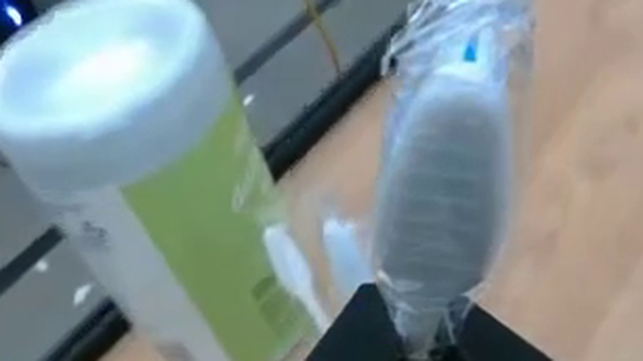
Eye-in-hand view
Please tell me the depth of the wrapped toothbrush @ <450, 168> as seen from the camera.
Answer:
7.7 cm
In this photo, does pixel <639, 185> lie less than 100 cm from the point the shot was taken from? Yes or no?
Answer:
yes
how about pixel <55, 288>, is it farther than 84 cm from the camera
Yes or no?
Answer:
yes
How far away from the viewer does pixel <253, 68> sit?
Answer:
214.1 cm
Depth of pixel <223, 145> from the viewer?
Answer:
31.0 cm
